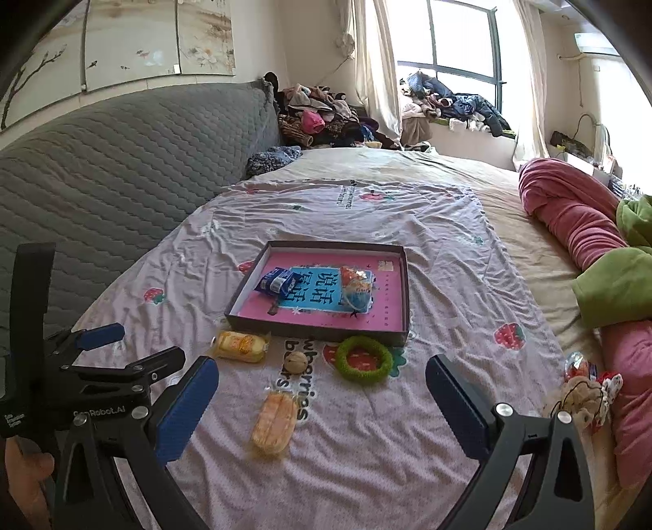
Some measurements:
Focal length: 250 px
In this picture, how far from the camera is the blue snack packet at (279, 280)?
46.2 centimeters.
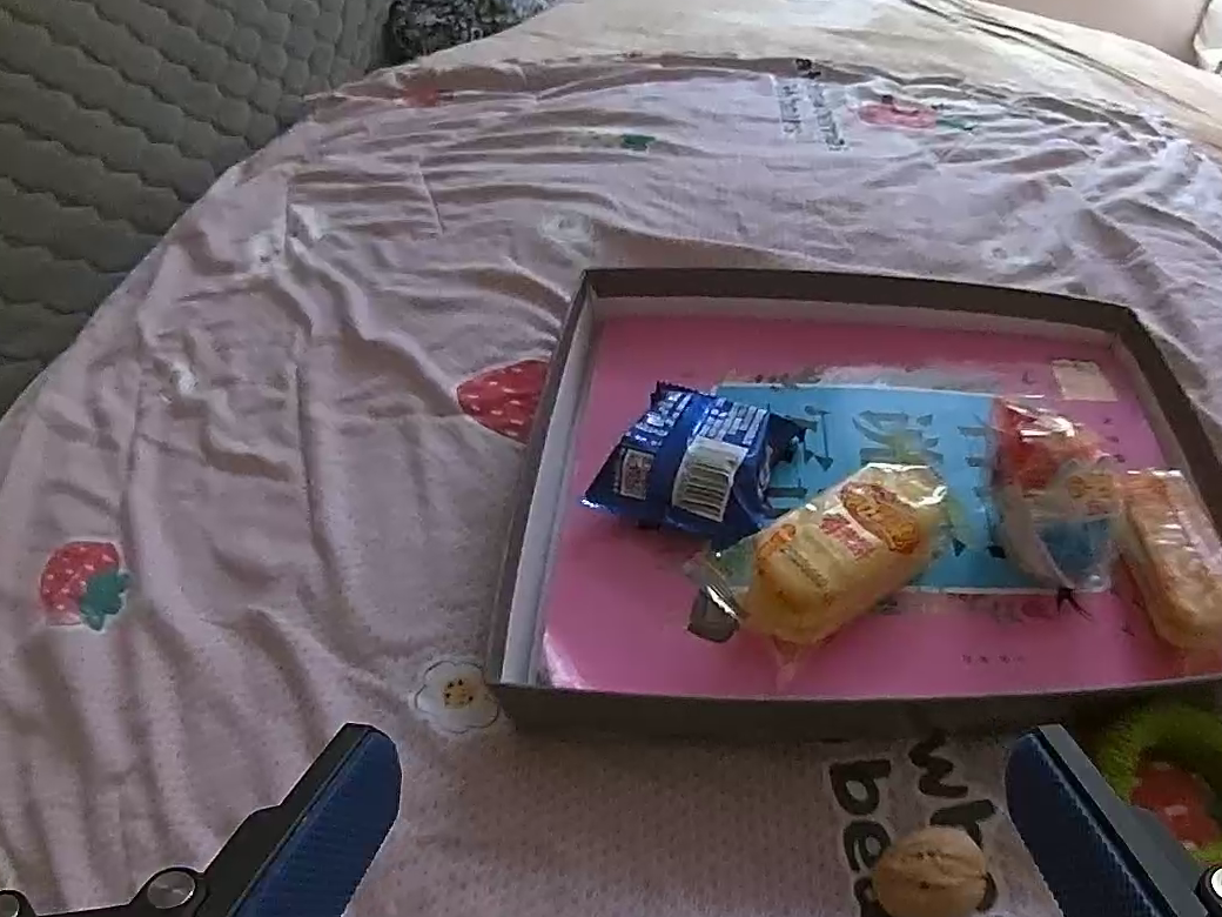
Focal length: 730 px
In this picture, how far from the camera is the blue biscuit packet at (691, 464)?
27.5 centimeters.
